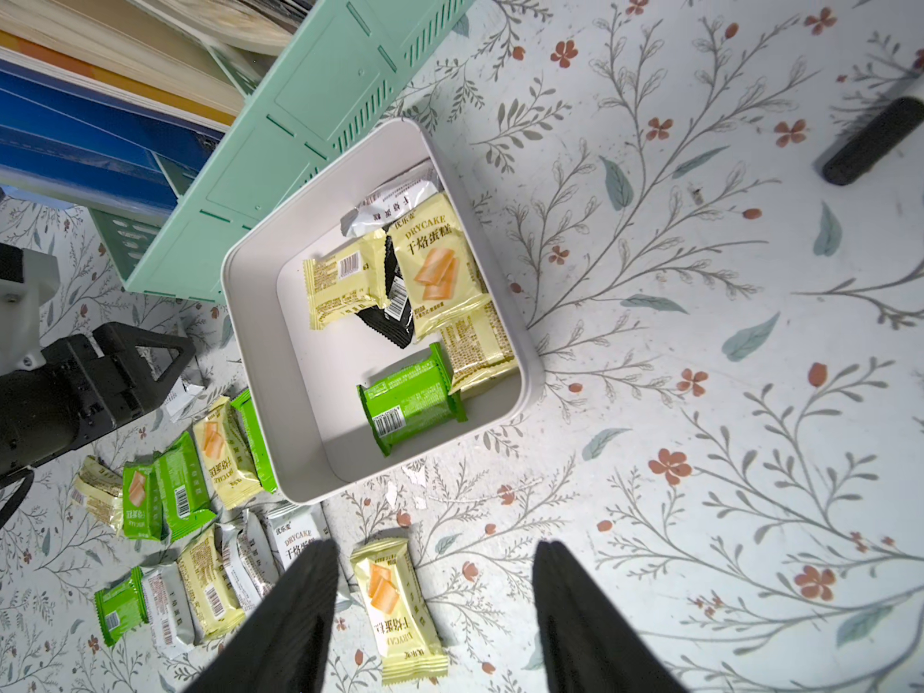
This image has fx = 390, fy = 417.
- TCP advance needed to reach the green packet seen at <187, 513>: 19.0 cm
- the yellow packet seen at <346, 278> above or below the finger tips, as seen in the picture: above
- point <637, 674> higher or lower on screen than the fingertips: lower
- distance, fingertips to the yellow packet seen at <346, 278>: 22.1 cm
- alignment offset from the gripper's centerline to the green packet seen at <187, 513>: left: 23.5 cm, then down: 20.8 cm
